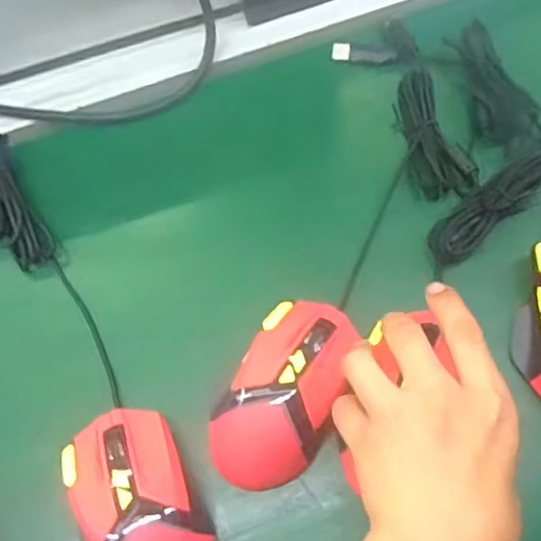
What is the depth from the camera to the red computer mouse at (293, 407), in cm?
38.7
